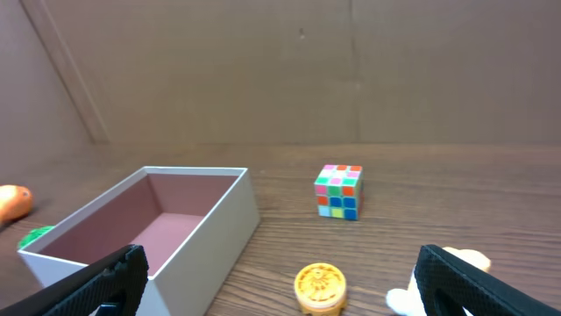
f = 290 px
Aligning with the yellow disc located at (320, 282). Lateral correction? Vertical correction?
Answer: 41 millimetres right, 160 millimetres down
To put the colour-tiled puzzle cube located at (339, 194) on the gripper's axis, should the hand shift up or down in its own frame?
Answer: down
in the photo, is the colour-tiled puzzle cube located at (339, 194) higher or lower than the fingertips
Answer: higher
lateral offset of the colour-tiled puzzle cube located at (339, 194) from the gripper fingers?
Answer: 81 millimetres right
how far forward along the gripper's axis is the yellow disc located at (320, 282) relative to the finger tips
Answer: 134 millimetres
